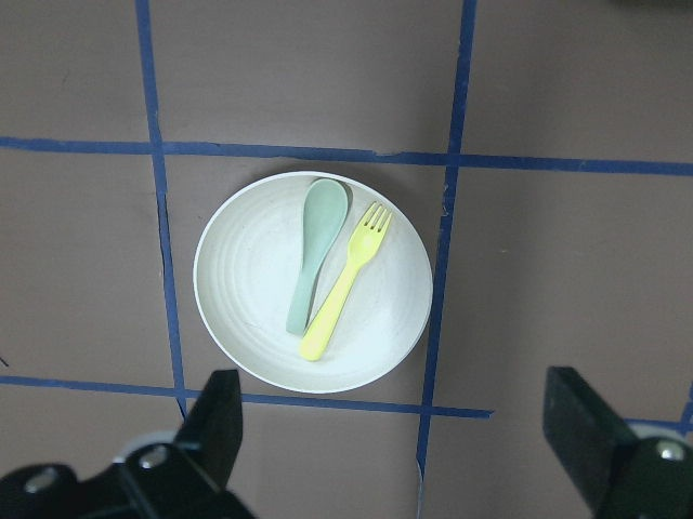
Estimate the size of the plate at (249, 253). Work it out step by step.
Real size ~ 19.5 cm
Edges: (205, 228), (419, 335)
Size in pixels = sqrt((419 - 205)**2 + (335 - 228)**2) = 239 px
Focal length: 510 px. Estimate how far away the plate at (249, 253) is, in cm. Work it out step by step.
Depth = focal length * real size / size in pixels = 510 * 19.5 / 239 = 41.6 cm
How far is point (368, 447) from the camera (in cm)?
49.9
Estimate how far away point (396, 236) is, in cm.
41.2
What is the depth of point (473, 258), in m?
0.425
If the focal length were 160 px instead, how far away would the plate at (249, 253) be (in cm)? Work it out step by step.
Depth = focal length * real size / size in pixels = 160 * 19.5 / 239 = 13.1 cm
